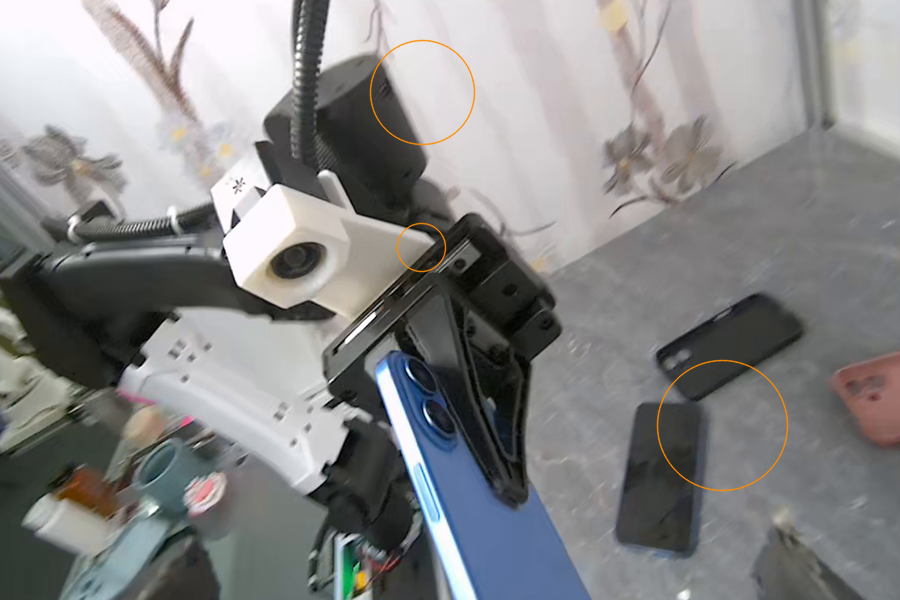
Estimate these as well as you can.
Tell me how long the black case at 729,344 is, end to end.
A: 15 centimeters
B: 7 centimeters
A: 15 centimeters
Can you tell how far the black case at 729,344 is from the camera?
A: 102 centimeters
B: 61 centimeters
B: 61 centimeters
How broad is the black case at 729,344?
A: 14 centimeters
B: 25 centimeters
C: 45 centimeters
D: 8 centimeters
D: 8 centimeters
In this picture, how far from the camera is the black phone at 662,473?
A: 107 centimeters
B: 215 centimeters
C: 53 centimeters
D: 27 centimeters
C: 53 centimeters
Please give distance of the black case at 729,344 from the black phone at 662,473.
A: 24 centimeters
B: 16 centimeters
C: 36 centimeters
B: 16 centimeters
